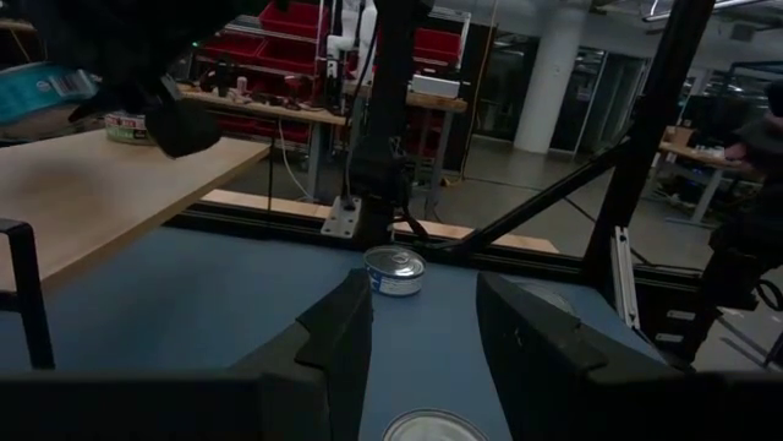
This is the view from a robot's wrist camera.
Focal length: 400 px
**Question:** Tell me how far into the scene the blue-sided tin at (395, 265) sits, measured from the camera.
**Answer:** 0.531 metres

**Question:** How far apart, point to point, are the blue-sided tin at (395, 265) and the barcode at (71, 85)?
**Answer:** 0.378 metres

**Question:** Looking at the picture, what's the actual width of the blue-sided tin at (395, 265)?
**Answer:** 0.077 metres

